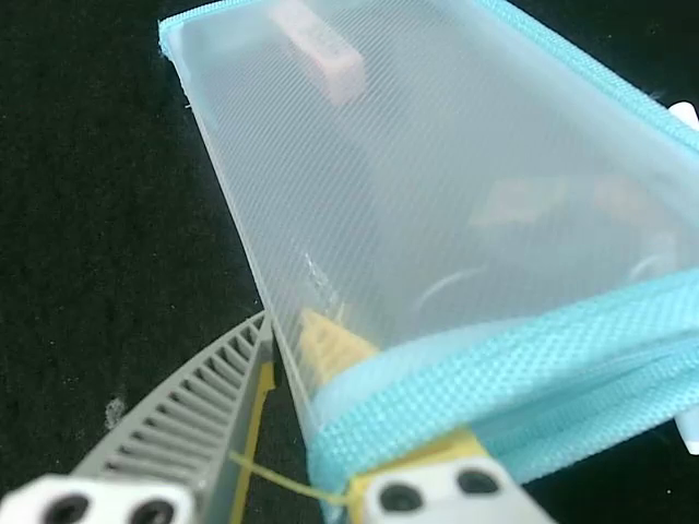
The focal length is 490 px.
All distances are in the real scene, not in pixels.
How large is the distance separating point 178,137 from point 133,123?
23 millimetres

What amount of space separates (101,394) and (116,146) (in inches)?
4.54

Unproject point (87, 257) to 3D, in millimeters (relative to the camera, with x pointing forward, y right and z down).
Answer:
(226, -119, -1)

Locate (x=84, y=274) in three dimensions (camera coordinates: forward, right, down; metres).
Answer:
(0.224, -0.120, 0.007)

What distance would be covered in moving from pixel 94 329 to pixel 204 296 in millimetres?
50

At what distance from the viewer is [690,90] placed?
239 mm

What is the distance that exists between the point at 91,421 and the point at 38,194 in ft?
0.354

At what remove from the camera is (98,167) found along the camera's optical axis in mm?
236

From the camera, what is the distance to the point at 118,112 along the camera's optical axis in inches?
9.61

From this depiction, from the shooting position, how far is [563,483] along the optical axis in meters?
0.200

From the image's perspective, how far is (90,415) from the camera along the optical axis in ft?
0.694

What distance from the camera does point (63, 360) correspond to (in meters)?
0.216

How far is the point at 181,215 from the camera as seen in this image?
0.228 metres

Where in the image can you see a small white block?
(318, 49)

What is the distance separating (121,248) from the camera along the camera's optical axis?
227mm
